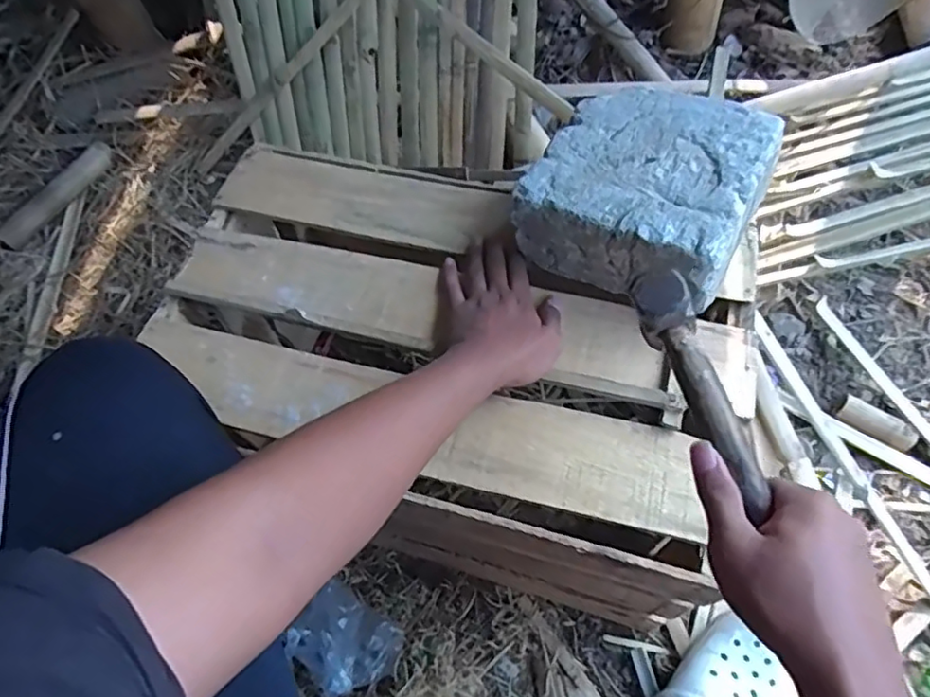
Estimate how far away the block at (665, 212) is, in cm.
59.7
